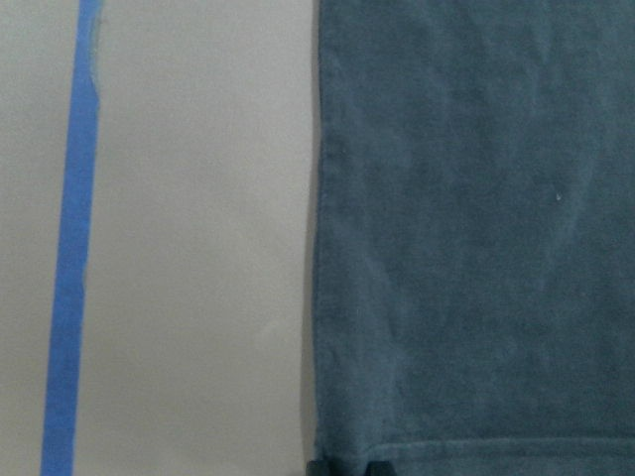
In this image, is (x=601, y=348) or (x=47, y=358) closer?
(x=47, y=358)

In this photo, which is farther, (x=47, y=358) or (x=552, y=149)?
(x=552, y=149)

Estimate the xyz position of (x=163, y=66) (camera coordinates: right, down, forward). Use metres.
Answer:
(-0.058, -0.065, 0.172)

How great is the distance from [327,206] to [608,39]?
0.482ft

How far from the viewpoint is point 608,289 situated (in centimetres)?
18.6

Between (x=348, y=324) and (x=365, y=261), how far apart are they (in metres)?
0.024

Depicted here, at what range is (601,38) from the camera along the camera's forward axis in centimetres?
20.0

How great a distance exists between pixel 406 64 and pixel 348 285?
0.092 m

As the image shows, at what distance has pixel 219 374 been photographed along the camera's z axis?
0.161m

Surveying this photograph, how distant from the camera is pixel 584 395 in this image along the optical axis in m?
0.180

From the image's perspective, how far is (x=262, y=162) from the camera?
0.567 feet

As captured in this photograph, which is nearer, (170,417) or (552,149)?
(170,417)

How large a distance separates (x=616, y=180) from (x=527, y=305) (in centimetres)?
6.8

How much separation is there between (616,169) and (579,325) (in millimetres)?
68

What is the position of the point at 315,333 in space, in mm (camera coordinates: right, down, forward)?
(-1, 34, 167)

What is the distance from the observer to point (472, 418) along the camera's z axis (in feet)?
0.565

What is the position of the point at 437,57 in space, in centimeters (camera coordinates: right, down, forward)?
(4.9, -7.5, 18.8)

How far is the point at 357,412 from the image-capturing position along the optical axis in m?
0.163

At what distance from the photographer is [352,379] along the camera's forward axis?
16.5cm

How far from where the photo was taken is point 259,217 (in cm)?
17.0

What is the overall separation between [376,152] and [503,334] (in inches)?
3.38
